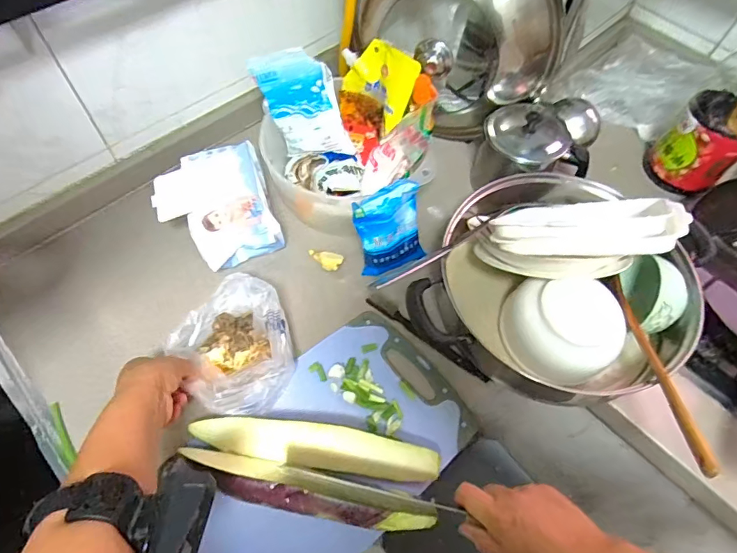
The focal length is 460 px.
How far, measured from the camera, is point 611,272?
22.57 inches

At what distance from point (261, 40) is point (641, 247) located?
62.7 centimetres

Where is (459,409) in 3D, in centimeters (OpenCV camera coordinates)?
(11.1, 16.2, 56.2)

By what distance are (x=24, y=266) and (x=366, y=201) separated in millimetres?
496

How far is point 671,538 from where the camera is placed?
74.8 cm

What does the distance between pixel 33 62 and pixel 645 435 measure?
0.856 m

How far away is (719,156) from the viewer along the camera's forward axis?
0.683 meters

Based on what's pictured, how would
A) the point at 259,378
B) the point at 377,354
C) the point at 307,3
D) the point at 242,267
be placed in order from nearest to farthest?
the point at 259,378
the point at 377,354
the point at 242,267
the point at 307,3

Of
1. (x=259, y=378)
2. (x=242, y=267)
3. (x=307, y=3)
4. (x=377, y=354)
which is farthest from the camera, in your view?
(x=307, y=3)

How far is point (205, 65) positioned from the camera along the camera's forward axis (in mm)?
700

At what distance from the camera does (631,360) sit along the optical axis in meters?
0.612

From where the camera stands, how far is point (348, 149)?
2.283ft

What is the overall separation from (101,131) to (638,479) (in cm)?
92.9

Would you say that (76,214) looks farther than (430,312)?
Yes

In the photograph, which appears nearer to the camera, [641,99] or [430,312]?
[430,312]

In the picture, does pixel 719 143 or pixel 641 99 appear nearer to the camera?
pixel 719 143

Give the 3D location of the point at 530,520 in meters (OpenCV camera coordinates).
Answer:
(0.140, 0.211, 0.399)

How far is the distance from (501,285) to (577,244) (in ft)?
0.404

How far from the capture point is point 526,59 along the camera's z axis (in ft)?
2.199

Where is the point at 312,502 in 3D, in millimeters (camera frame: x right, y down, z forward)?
(-57, 229, 467)

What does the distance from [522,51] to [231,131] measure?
474 millimetres

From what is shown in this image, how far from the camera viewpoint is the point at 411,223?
2.082 ft

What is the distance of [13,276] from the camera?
64.4 cm
